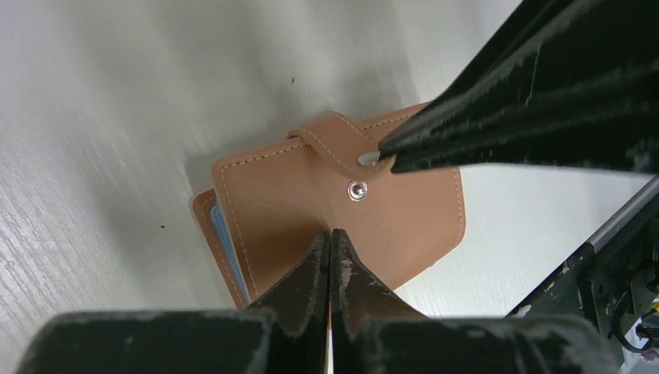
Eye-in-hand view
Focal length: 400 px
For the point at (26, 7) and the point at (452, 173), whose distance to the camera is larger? the point at (452, 173)
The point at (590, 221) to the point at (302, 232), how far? 24cm
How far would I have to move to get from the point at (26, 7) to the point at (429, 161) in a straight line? 13cm
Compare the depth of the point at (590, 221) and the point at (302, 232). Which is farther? the point at (590, 221)
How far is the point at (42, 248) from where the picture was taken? 12cm
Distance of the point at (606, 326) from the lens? 28cm
